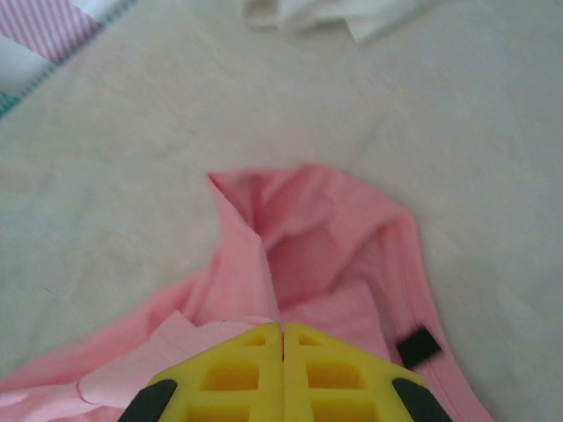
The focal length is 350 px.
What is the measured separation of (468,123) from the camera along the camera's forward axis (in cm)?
19.1

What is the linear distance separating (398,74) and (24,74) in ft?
1.505

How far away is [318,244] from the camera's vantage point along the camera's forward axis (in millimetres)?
214

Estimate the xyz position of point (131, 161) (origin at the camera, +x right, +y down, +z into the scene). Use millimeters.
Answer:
(-134, -47, 316)

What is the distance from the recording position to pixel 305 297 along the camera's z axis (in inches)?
8.34

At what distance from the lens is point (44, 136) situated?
39.3cm

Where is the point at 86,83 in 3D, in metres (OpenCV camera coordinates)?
(-0.207, -0.139, 0.371)

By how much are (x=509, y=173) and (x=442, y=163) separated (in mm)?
32

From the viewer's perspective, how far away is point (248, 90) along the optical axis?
0.267 m

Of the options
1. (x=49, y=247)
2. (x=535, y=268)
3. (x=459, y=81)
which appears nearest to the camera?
(x=535, y=268)

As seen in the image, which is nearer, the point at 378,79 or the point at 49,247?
the point at 378,79

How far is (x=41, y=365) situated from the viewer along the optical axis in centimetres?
31.5

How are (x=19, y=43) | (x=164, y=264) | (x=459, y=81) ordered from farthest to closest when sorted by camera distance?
(x=19, y=43)
(x=164, y=264)
(x=459, y=81)

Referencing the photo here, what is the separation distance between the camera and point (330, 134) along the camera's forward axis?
22.8 cm

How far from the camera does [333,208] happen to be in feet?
0.695

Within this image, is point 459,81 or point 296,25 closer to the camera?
point 459,81

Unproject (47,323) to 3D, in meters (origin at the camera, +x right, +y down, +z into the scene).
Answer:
(-0.224, 0.109, 0.333)

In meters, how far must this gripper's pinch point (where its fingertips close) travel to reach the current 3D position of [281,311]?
0.124

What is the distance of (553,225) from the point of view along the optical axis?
16.5cm

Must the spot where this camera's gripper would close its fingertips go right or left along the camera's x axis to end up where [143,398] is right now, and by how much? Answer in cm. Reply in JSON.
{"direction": "left", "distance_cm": 2.4}

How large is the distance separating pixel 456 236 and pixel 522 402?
0.267 ft

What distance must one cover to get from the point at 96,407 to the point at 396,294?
0.249 metres

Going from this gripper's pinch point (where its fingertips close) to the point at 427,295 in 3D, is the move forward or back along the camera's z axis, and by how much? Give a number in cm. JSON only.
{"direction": "forward", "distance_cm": 8.8}

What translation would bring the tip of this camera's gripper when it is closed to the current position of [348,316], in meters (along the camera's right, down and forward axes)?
(0.039, 0.025, 0.104)

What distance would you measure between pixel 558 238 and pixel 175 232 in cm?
24.4

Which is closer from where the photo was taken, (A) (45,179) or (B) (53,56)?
(A) (45,179)

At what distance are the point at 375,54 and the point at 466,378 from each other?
0.195 meters
